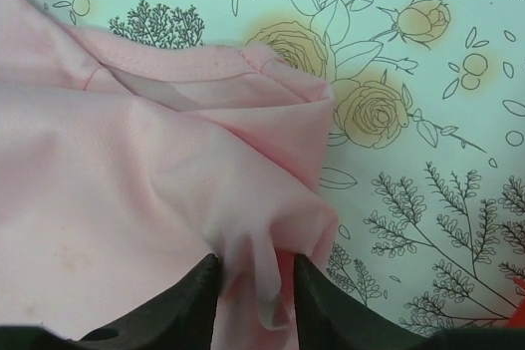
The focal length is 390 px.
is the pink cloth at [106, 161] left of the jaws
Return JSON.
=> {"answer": true}
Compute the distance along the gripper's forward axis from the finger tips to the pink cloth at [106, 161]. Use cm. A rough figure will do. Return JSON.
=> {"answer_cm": 3}
